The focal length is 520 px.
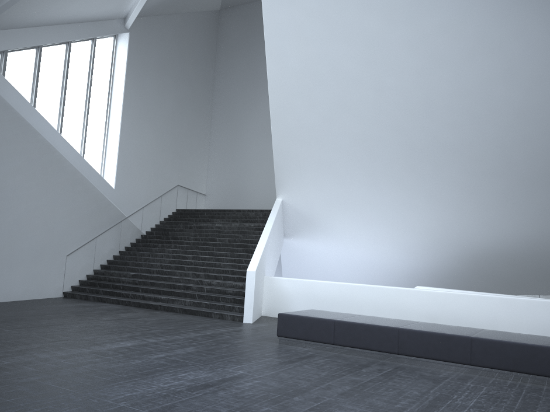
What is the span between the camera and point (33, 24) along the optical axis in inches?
554

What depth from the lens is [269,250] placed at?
1540 centimetres

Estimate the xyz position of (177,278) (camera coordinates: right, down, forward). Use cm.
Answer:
(-293, 219, 1556)

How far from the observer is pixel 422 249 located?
53.0ft

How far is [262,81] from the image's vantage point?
25915 millimetres

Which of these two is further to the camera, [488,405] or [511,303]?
[511,303]

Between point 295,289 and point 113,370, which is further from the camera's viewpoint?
point 295,289

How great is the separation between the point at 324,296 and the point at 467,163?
4.92 metres

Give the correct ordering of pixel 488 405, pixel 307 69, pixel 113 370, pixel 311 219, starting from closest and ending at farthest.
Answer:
pixel 488 405 → pixel 113 370 → pixel 307 69 → pixel 311 219

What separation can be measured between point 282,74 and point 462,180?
5.52 m

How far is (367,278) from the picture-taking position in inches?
749

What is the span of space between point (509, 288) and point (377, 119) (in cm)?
652

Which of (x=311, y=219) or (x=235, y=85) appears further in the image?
(x=235, y=85)

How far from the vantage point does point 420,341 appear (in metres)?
8.42

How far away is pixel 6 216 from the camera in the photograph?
534 inches

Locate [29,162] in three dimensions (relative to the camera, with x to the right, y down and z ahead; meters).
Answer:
(-6.80, -1.21, 14.31)

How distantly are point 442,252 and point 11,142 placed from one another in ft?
41.4

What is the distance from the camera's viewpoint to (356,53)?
1238 centimetres

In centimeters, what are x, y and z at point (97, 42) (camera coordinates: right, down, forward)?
(-626, -578, 1821)

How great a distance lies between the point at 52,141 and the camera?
1522 cm

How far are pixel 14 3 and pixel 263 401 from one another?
32.8 ft

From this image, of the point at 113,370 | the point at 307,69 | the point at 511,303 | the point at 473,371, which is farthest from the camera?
the point at 307,69

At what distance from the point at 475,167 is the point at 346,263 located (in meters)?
7.34
